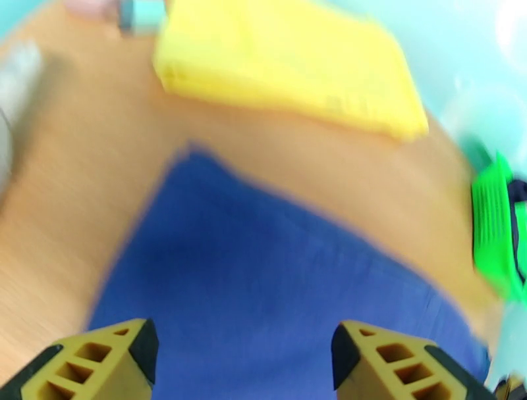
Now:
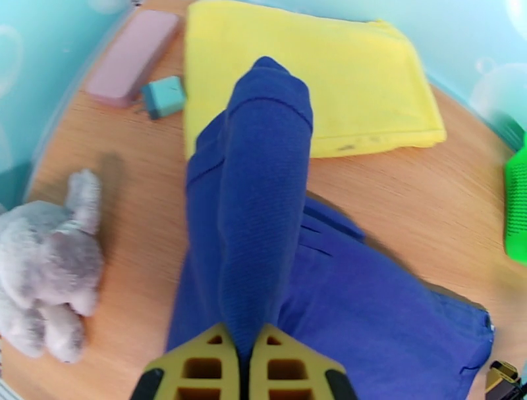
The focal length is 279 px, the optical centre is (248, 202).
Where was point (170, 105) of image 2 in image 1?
[147, 23]
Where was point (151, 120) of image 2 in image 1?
[120, 38]
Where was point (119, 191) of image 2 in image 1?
[59, 98]
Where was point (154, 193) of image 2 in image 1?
[100, 106]
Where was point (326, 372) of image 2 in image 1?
on the gripper
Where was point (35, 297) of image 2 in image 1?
out of view
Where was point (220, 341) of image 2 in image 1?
on the gripper
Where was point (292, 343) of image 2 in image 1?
on the gripper
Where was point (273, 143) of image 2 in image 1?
moved
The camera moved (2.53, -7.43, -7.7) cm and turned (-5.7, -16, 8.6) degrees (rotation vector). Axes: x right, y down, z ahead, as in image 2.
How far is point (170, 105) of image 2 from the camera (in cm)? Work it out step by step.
Match in image 1: (147, 23)
Lens distortion: too large to triangulate
Depth ≈ 29.0 cm
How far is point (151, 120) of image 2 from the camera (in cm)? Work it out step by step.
Match in image 1: (120, 38)
Lens distortion: too large to triangulate
Depth ≈ 30.6 cm
